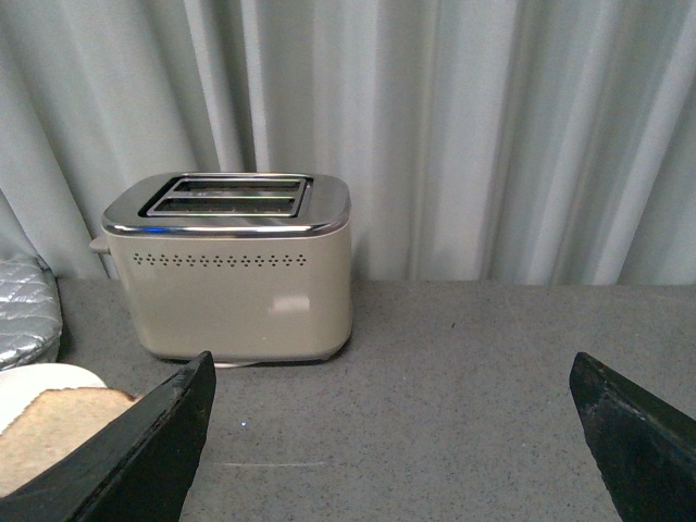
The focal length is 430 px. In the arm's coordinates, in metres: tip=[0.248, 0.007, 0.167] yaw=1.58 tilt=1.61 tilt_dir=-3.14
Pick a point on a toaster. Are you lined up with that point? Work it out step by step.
Toaster: pixel (233, 261)
Going straight down, the gripper lands: below the image
Offset right in the image ≈ -0.123 m
Offset up in the image ≈ 0.295 m
Image right, in the arm's axes = (cos(yaw), sin(yaw)) = (cos(1.58), sin(1.58)) = (-0.009, 1.000)
Image up, in the arm's axes = (-sin(yaw), cos(yaw)) = (-1.000, -0.009)
Move = offset right × image right + offset up × image up = -0.123 × (-0.009, 1.000) + 0.295 × (-1.000, -0.009) = (-0.294, -0.126) m
Target = tip + move = (0.248, 0.007) + (-0.294, -0.126) = (-0.046, -0.119) m
Length of the move = √((-0.294)² + (-0.126)²) = 0.320 m
Lined up (within 0.02 m)? 0.320 ≥ 0.02, so no
